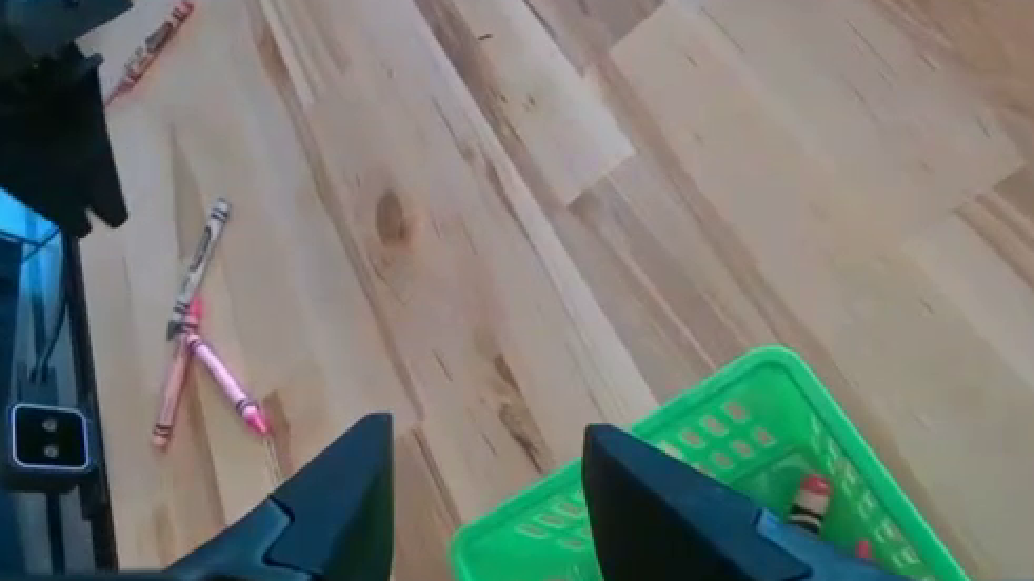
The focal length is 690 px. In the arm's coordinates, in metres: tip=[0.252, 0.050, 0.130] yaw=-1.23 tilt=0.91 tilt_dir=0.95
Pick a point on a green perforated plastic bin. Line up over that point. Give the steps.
Green perforated plastic bin: at (759, 428)
Spot straight below the gripper: (743, 513)
Offset right in the image ~ 0.013 m
Offset up in the image ~ 0.022 m
Image right, in the arm's axes = (cos(yaw), sin(yaw)) = (cos(-1.23), sin(-1.23)) = (0.334, -0.942)
Image up, in the arm's axes = (-sin(yaw), cos(yaw)) = (0.942, 0.334)
Move = offset right * image right + offset up * image up = 0.013 * (0.334, -0.942) + 0.022 * (0.942, 0.334) = (0.025, -0.005) m
Target = tip + move = (0.252, 0.050) + (0.025, -0.005) = (0.277, 0.045) m
Length of the move = sqrt(0.025**2 + (-0.005)**2) = 0.025 m
Already lined up (within 0.02 m)? 0.025 >= 0.02, so no
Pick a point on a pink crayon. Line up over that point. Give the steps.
Pink crayon: at (245, 403)
Spot straight below the gripper: (743, 513)
Offset right in the image ~ -0.237 m
Offset up in the image ~ 0.067 m
Image right, in the arm's axes = (cos(yaw), sin(yaw)) = (cos(-1.23), sin(-1.23)) = (0.334, -0.942)
Image up, in the arm's axes = (-sin(yaw), cos(yaw)) = (0.942, 0.334)
Move = offset right * image right + offset up * image up = -0.237 * (0.334, -0.942) + 0.067 * (0.942, 0.334) = (-0.016, 0.246) m
Target = tip + move = (0.252, 0.050) + (-0.016, 0.246) = (0.236, 0.296) m
Length of the move = sqrt((-0.016)**2 + 0.246**2) = 0.247 m
Already lined up (within 0.02 m)? 0.247 >= 0.02, so no
